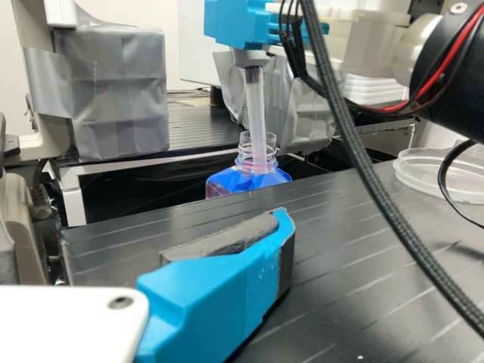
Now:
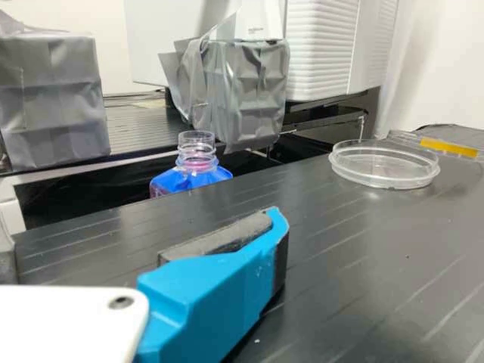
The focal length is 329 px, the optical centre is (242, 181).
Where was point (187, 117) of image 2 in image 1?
[237, 117]
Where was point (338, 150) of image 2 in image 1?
[405, 157]
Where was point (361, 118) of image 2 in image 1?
[412, 126]
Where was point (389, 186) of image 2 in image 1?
[463, 199]
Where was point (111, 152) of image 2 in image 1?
[169, 148]
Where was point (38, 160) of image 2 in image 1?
[103, 152]
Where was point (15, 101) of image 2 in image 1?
[87, 94]
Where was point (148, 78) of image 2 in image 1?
[196, 76]
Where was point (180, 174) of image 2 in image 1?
[239, 173]
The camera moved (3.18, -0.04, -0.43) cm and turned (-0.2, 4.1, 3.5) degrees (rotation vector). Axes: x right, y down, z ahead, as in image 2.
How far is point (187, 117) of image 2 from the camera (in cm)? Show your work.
In image 1: (237, 117)
Lens distortion: small
Corrected for the turn = (237, 117) rotated by (0.2, -4.1, -3.5) degrees = (209, 117)
Shift in x = 209 - 187 = 22 px
Pixels from centre = 209 - 242 = -33 px
Depth = (focal length * move right - pixels from centre * move ahead) / shift = (329 * 3.18 - (-33) * (-0.43)) / 22 = (1046.22 - 14.19) / 22 = 1032.03 / 22 = 46.9 cm
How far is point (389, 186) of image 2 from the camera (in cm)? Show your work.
In image 1: (463, 199)
Lens distortion: small
Corrected for the turn = (463, 199) rotated by (0.2, -4.1, -3.5) degrees = (431, 185)
Shift in x = 431 - 389 = 42 px
Pixels from centre = 431 - 242 = 189 px
Depth = (focal length * move right - pixels from centre * move ahead) / shift = (329 * 3.18 - 189 * (-0.43)) / 42 = (1046.22 - (-81.27)) / 42 = 1127.49 / 42 = 26.8 cm
